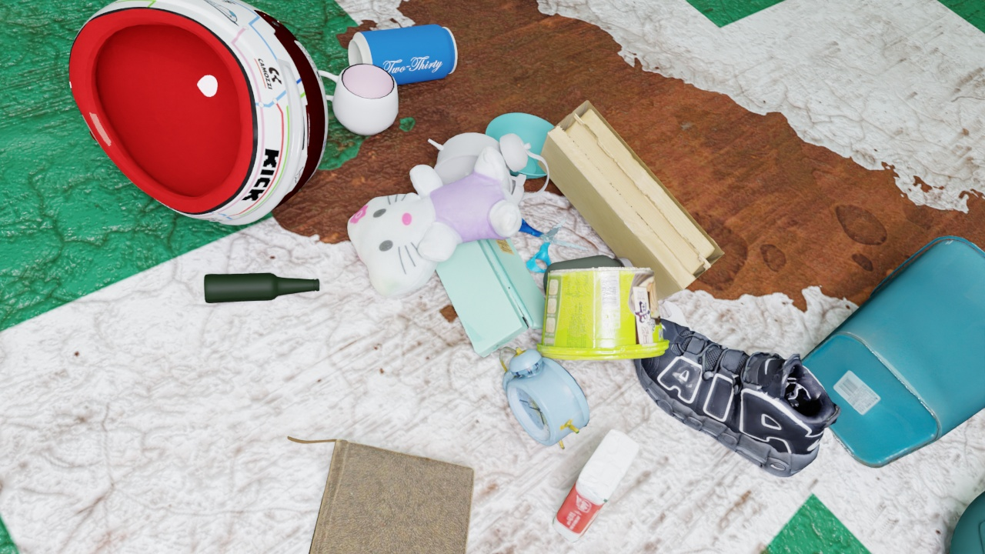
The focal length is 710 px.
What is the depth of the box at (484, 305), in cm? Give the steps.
Edges: (460, 244), (509, 341)
Real size: about 13.5 cm
Size in the image = sqrt((509 - 460)^2 + (341 - 244)^2) = 109 px
Depth = focal length * real size / size in the image = 710 * 13.5 / 109 = 87.9 cm
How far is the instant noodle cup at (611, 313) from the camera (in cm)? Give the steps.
Edges: (537, 344), (668, 344)
Real size: about 14.6 cm
Size in the image = 668 - 537 = 131 px
Depth = focal length * real size / size in the image = 710 * 14.6 / 131 = 79.1 cm
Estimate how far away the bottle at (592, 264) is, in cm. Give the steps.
Edges: (543, 285), (629, 260)
Real size: about 11.3 cm
Size in the image = sqrt((629 - 543)^2 + (285 - 260)^2) = 90 px
Depth = focal length * real size / size in the image = 710 * 11.3 / 90 = 89.1 cm
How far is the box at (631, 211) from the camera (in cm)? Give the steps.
Edges: (555, 125), (694, 280)
Real size: about 26.3 cm
Size in the image = sqrt((694 - 555)^2 + (280 - 125)^2) = 208 px
Depth = focal length * real size / size in the image = 710 * 26.3 / 208 = 89.8 cm
